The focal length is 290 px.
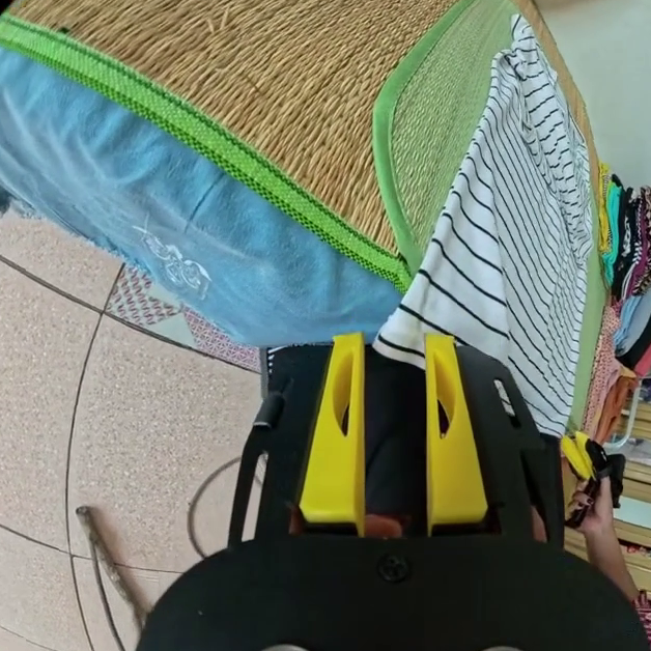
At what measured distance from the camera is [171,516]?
62.9 cm

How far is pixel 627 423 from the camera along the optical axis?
1.013 meters

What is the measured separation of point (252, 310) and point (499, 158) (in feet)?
0.960

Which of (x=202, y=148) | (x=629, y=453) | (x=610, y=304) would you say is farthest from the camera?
(x=629, y=453)

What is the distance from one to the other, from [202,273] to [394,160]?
7.16 inches

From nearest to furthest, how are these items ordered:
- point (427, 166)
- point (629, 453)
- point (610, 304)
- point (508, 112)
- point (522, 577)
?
point (522, 577) < point (427, 166) < point (508, 112) < point (610, 304) < point (629, 453)

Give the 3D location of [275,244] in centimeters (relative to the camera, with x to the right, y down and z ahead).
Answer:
(-3.0, -4.6, 16.7)

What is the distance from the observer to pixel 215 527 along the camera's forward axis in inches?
27.38

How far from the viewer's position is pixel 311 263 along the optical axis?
0.585 ft

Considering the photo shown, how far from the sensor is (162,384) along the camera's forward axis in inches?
24.67

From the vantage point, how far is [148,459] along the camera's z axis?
605 mm

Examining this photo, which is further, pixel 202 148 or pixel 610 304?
pixel 610 304

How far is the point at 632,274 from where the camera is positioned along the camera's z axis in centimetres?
59.5

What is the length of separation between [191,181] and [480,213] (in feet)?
0.720

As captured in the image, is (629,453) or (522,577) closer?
(522,577)

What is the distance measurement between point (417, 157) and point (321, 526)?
0.215 m

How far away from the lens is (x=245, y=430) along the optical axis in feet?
2.445

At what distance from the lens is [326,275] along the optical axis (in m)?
0.184

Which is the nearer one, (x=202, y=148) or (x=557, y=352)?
(x=202, y=148)

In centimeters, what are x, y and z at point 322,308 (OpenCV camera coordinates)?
(-0.2, -1.2, 20.9)

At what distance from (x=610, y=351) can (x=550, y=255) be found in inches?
35.71

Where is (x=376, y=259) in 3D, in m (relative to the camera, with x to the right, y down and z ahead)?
(0.029, -0.039, 0.169)

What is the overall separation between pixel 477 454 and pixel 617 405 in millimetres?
1818
